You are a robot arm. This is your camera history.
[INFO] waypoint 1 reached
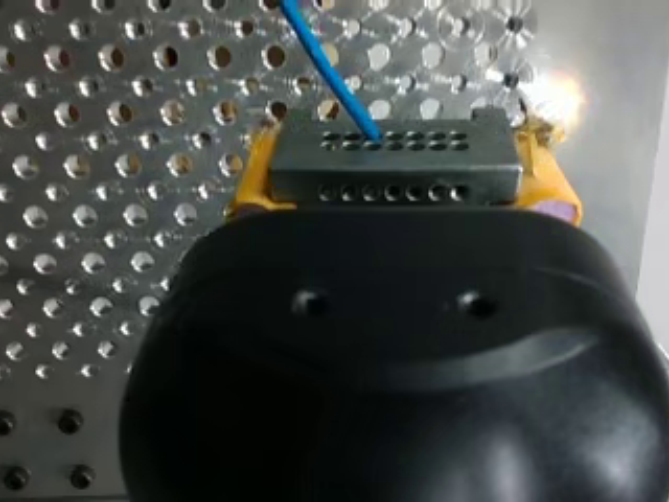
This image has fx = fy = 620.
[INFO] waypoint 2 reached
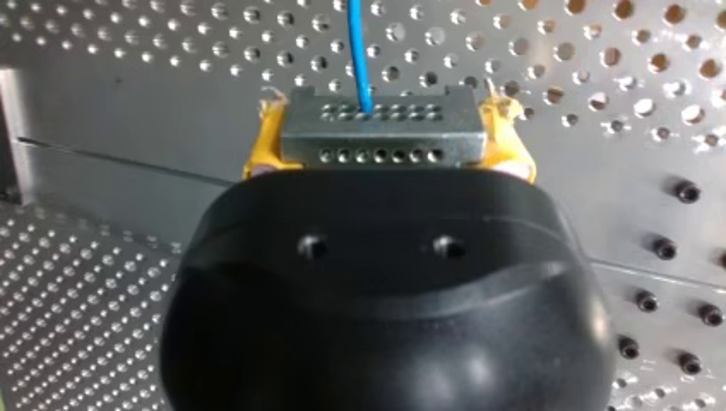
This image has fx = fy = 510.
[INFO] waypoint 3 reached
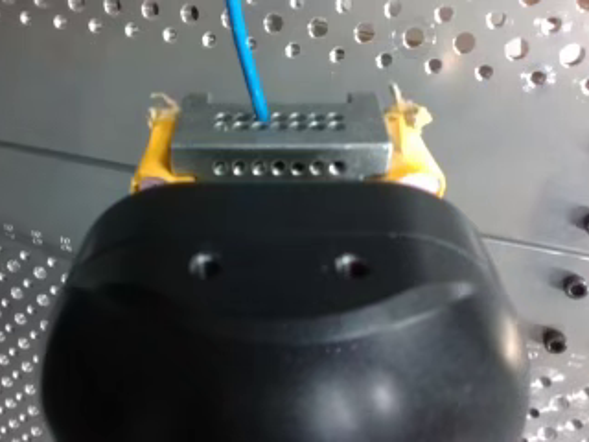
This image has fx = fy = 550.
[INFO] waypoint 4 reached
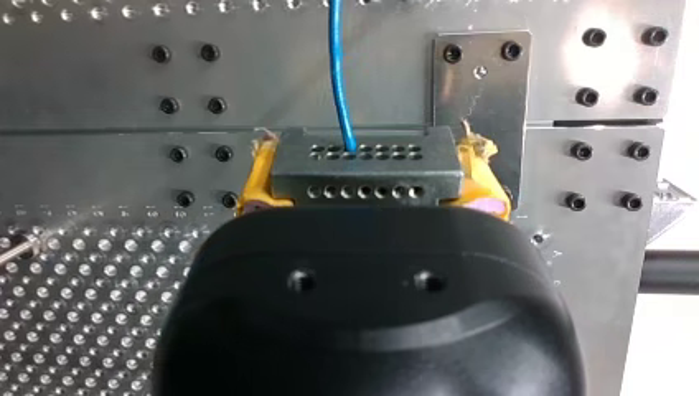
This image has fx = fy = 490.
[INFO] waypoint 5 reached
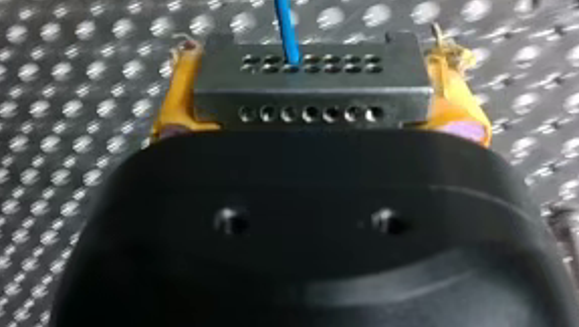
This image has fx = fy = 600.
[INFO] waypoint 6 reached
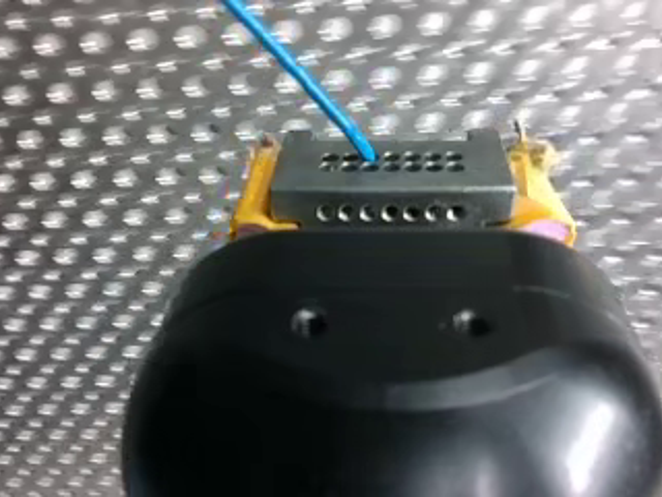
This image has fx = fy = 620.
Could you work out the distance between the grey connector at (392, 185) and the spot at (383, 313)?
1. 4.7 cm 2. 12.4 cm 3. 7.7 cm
1
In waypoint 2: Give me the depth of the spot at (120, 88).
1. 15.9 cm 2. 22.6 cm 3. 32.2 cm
3
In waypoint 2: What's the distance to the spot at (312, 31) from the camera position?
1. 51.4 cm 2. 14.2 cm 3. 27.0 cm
3
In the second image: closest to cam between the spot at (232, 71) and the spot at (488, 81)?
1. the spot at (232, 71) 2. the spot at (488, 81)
2
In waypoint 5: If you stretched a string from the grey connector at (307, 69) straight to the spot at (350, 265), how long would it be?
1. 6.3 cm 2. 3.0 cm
1
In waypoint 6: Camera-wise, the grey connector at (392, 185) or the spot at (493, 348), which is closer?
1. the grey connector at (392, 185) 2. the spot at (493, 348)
2
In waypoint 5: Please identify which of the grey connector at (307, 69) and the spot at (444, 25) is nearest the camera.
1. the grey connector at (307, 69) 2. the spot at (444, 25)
1
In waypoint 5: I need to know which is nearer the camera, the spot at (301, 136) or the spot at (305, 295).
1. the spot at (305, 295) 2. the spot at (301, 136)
1
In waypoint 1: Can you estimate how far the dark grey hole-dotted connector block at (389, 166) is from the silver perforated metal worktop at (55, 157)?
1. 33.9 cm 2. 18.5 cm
2
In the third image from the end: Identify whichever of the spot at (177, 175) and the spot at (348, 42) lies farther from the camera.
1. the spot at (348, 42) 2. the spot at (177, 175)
2
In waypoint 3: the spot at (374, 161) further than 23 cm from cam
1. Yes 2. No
2
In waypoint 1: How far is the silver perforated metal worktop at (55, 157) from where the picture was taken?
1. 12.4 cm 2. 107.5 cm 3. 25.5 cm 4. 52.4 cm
3
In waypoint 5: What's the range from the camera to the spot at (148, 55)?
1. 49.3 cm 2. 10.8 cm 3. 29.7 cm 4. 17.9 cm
3
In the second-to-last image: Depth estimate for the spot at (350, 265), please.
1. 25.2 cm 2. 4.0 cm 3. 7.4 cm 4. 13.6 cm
3
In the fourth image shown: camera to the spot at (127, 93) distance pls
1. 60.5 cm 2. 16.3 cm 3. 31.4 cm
3
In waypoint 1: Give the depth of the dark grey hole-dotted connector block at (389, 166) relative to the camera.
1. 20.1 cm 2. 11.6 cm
2
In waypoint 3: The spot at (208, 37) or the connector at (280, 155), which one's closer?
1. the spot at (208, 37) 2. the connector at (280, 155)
2
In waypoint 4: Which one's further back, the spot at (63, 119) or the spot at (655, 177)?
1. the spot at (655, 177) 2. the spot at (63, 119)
2
